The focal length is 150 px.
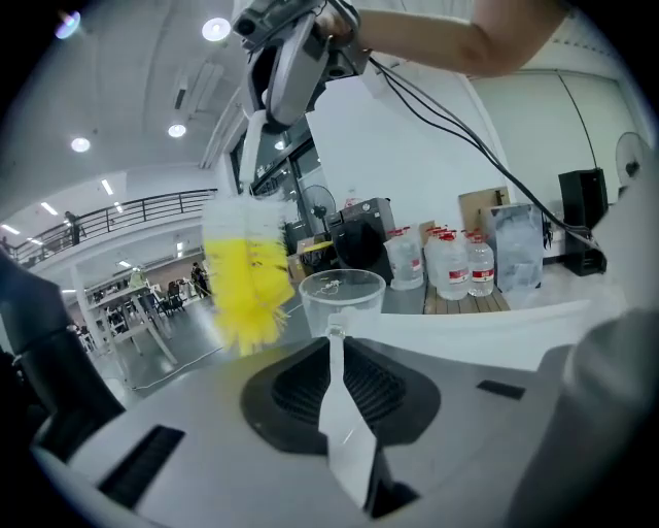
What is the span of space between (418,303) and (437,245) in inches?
18.64

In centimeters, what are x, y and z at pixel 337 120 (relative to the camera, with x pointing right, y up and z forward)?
(8.0, 218.9, 189.1)

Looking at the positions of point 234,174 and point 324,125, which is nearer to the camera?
point 324,125

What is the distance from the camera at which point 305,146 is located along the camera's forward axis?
2670 millimetres

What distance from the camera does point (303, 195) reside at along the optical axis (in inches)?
119.41

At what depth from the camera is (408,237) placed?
1.251m

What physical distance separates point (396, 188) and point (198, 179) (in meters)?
6.317

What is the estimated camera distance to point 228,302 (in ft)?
0.272

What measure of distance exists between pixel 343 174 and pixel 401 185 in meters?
0.873

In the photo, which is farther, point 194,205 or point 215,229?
point 194,205

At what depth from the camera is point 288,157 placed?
2885 mm

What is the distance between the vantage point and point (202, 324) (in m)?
1.809

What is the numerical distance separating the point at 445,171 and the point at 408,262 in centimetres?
130.8

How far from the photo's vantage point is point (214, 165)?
433.1 centimetres

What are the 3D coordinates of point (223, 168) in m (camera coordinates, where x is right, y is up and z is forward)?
(-3.531, 3.081, 4.024)

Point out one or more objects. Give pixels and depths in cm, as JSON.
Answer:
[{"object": "brush", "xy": [246, 281], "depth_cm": 8.4}]

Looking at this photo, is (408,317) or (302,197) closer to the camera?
(408,317)

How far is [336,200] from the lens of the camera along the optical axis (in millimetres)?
2374
